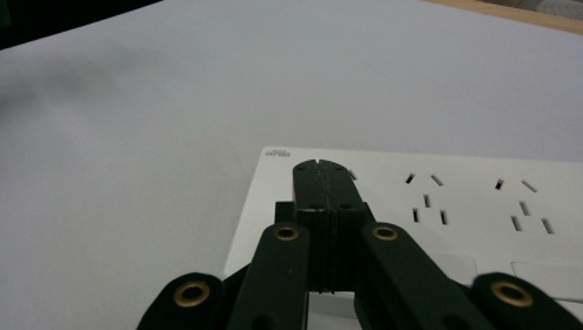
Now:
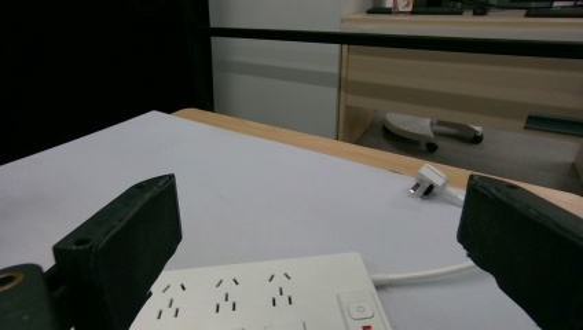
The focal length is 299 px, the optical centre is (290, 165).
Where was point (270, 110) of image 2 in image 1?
out of view
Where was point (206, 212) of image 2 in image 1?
[353, 84]
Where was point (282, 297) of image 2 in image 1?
[530, 219]
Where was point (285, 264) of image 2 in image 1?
[518, 167]
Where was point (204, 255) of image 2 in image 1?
[360, 137]
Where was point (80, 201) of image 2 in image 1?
[194, 58]
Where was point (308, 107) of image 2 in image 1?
out of view
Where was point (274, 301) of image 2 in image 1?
[516, 223]
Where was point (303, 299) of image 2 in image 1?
[571, 227]
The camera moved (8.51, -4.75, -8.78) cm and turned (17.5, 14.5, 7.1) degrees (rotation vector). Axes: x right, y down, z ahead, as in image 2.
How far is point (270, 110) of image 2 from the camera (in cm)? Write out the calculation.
Same point in image 1: out of view, so can't triangulate
Estimated depth ≈ 177.3 cm
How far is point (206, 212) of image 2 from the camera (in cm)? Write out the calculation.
Same point in image 1: (353, 84)
Lens distortion: small
With the camera's turn undone = (353, 84) rotated by (-17.5, -14.5, -7.1) degrees = (271, 176)
Shift in x = 271 − 206 = 65 px
Pixels from centre = 271 − 290 = -19 px
Depth = (focal length × move right − pixels from centre × move ahead) / shift = (299 × 8.51 − (-19) × (-8.78)) / 65 = (2544.49 − 166.82) / 65 = 2377.67 / 65 = 36.6 cm
